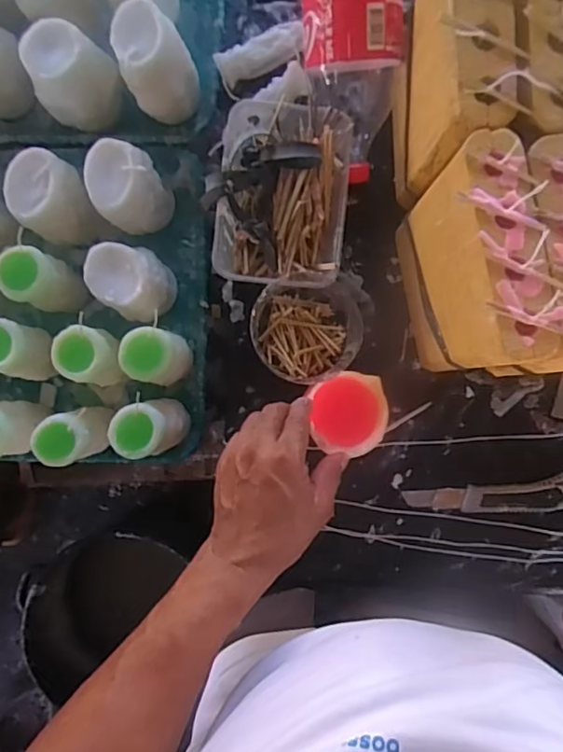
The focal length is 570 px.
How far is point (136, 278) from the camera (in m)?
0.568
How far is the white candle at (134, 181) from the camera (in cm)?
59.6
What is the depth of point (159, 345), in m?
0.565
